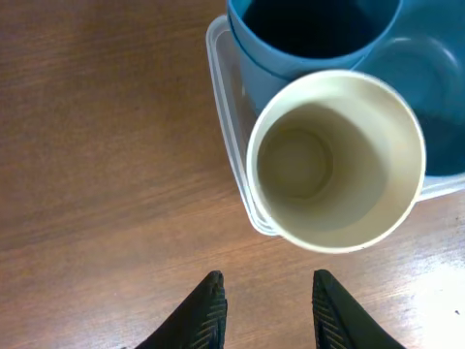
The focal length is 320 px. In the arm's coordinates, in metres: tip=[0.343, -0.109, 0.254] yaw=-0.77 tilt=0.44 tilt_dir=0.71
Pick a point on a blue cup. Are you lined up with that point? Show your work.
Blue cup: pixel (450, 59)
Going straight down, the gripper lands at: (261, 201)
Gap right in the image: about 0.193 m
Gap up in the image: about 0.153 m
Image right, in the arm's axes = (cos(yaw), sin(yaw)) = (cos(-0.77), sin(-0.77)) = (0.718, -0.696)
Image up, in the arm's axes = (-sin(yaw), cos(yaw)) = (0.696, 0.718)
Move = gap right * image right + gap up * image up = 0.193 * (0.718, -0.696) + 0.153 * (0.696, 0.718) = (0.245, -0.024) m
Goal = tip + move = (0.343, -0.109) + (0.245, -0.024) = (0.588, -0.133) m
Distance to move = sqrt(0.245^2 + (-0.024)^2) = 0.246 m
Lined up (within 0.02 m)? 0.246 >= 0.02, so no
